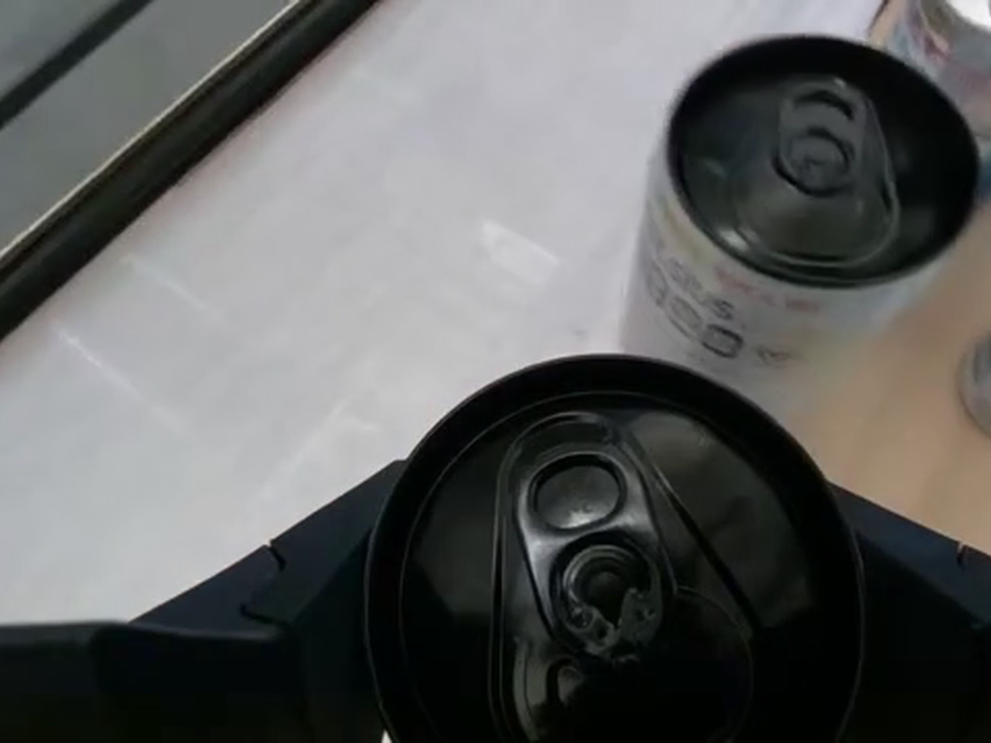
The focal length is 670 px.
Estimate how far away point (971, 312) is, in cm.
28.1
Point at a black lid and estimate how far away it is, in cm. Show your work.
Position in the image: (614, 564)
Opposite edges: (372, 550), (853, 550)
Size in the image = 853 - 372 = 481 px
True size: about 5.3 cm
Depth = focal length * true size / size in the image = 670 * 5.3 / 481 = 7.4 cm
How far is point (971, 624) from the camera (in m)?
0.06
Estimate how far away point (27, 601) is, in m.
0.29
